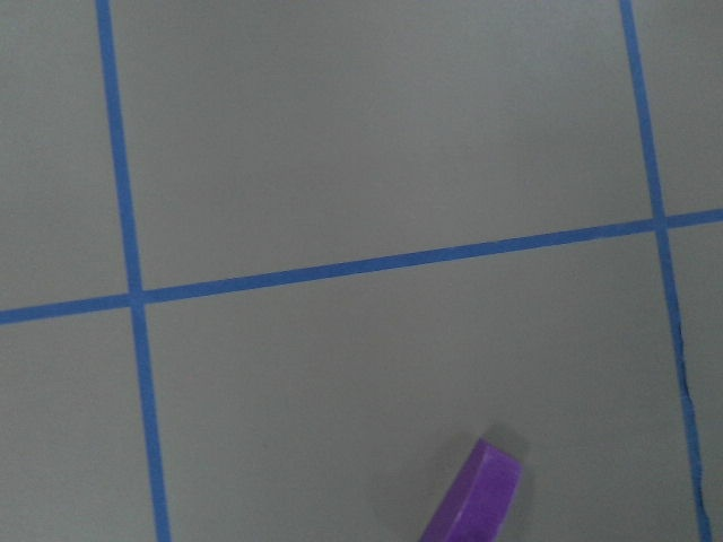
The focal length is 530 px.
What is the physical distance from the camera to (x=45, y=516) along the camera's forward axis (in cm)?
36.7

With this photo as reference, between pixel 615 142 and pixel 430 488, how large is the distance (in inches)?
11.92

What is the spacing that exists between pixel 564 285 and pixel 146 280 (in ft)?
1.02

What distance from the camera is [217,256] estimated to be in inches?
15.10

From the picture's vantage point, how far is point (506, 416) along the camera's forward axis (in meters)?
0.40

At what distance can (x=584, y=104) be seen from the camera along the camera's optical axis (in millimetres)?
413

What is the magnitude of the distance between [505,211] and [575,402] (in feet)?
0.51

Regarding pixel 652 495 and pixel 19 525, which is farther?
pixel 652 495

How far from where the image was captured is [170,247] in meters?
0.38

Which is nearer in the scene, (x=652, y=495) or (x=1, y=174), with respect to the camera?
(x=1, y=174)

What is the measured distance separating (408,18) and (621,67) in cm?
17.4

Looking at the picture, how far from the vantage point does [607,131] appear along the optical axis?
0.41m

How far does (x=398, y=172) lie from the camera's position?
0.40 metres

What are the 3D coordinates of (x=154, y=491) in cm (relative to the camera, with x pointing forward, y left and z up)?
(37.3, 14.8, -15.5)

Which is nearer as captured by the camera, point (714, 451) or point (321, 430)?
point (321, 430)

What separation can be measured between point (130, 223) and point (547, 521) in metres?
0.38

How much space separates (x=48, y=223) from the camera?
1.227ft

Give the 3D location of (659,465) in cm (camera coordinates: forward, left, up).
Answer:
(40.6, -23.1, -14.9)

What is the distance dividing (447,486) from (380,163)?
248 mm

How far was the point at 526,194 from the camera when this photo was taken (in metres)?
0.41

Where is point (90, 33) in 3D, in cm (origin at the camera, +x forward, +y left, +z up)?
(38.2, 19.8, 17.6)
